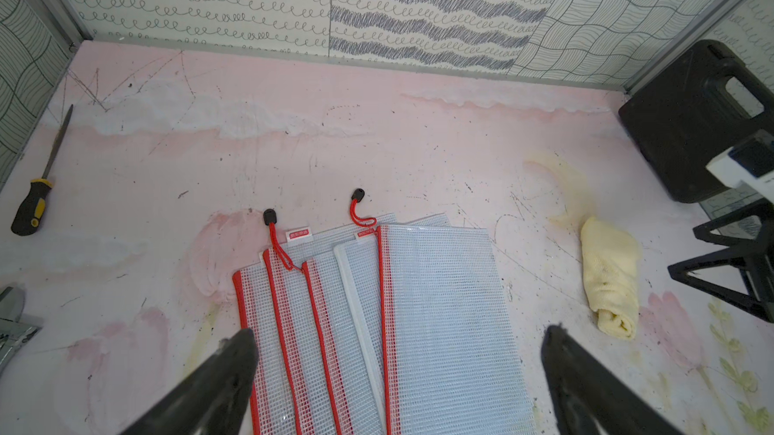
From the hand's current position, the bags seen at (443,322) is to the right.
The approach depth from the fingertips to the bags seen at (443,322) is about nineteen centimetres.
